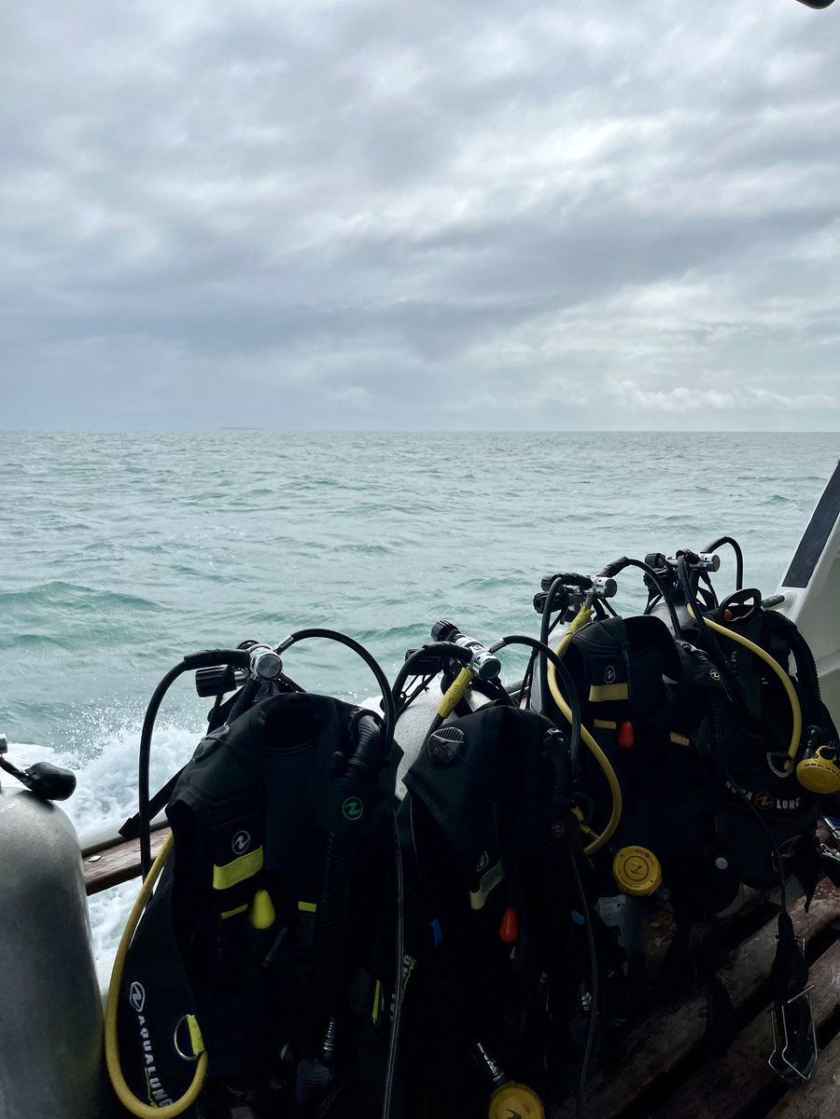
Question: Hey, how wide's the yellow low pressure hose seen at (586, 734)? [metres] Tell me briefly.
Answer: 0.02m, roughly.

